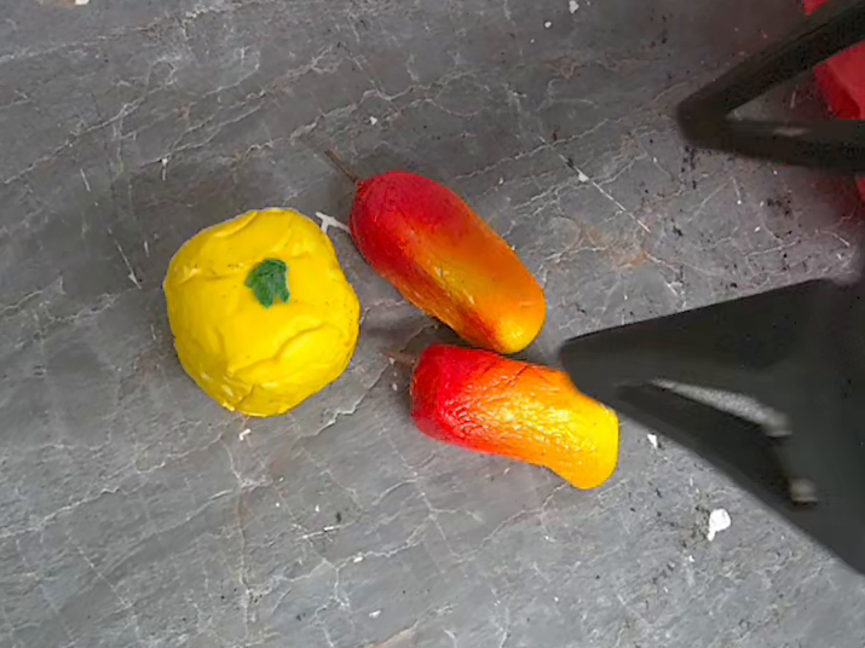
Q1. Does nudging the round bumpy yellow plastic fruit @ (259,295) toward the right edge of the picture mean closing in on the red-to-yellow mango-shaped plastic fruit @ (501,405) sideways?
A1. yes

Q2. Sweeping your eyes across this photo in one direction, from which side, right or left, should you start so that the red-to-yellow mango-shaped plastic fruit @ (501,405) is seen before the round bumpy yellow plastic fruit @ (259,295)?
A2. right

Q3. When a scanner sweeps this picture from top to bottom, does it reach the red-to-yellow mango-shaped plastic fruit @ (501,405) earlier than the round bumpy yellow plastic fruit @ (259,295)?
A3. no

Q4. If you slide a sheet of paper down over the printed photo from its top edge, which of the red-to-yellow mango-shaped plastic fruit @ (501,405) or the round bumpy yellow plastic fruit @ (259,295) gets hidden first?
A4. the round bumpy yellow plastic fruit

